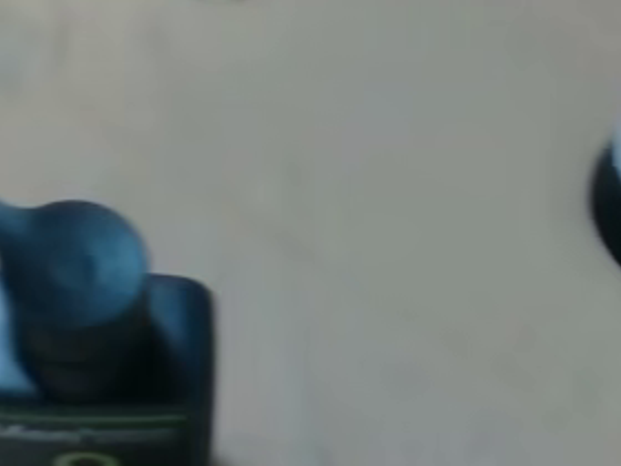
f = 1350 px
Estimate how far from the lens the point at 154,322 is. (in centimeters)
Around 32 cm.

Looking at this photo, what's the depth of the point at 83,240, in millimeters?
Roughly 296 mm.

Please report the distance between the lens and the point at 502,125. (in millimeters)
The point at 502,125 sits about 491 mm away.

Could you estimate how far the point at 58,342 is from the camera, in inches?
12 in from the camera.

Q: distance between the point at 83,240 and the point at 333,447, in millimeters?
Close to 149 mm.

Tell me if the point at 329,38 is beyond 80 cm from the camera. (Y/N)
N

